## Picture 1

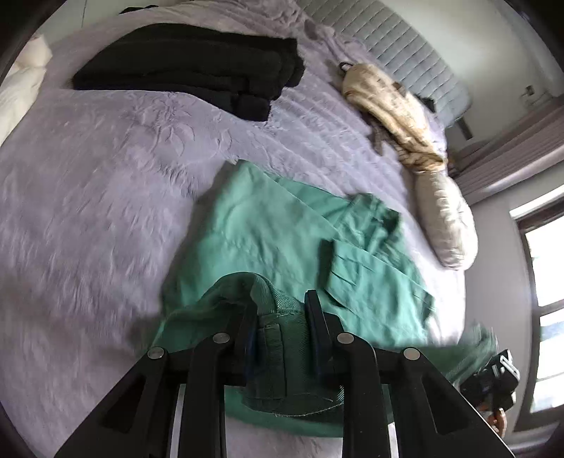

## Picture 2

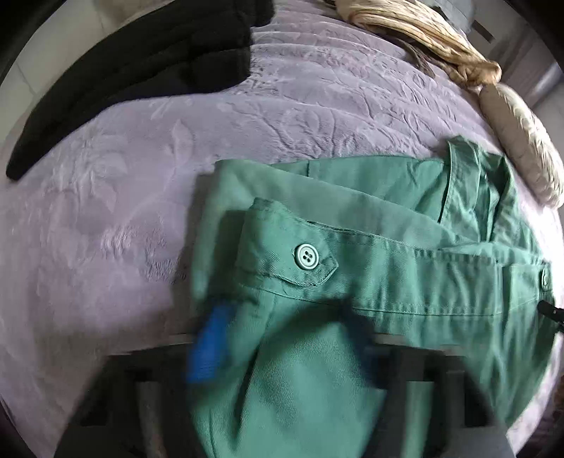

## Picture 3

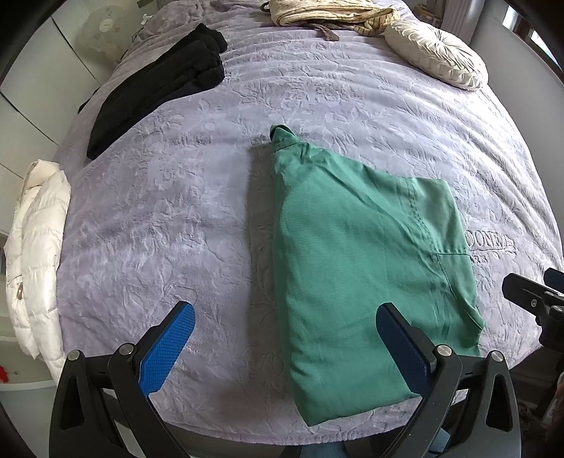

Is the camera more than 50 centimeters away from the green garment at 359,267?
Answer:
Nope
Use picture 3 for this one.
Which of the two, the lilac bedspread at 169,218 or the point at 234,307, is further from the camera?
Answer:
The lilac bedspread at 169,218
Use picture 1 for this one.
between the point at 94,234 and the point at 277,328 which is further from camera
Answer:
The point at 94,234
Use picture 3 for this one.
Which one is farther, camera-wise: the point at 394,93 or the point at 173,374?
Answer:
The point at 394,93
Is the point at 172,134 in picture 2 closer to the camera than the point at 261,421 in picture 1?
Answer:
Yep
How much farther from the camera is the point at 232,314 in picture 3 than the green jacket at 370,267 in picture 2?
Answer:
15 centimeters
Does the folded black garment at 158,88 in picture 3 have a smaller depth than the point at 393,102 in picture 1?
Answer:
Yep
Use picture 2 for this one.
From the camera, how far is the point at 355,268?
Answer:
About 12 centimeters
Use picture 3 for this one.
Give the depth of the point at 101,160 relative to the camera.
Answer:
About 37 centimeters
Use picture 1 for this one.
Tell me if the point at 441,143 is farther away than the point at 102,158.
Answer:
Yep
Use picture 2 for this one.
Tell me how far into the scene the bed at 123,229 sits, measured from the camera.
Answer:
About 12 centimeters
